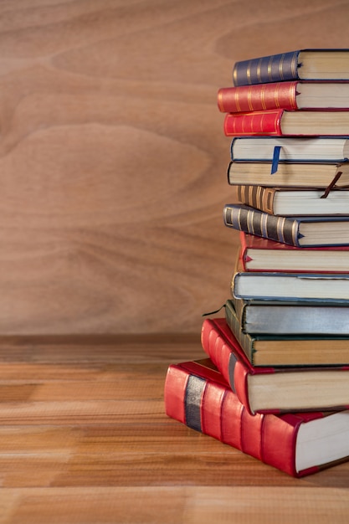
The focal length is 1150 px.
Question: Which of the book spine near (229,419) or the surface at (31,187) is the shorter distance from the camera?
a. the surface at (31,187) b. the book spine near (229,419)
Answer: b.

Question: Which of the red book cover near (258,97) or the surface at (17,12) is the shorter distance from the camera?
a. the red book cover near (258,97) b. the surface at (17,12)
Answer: a.

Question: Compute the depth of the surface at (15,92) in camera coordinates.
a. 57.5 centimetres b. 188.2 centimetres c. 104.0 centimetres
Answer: b.

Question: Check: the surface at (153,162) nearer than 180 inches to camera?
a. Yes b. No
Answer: a.

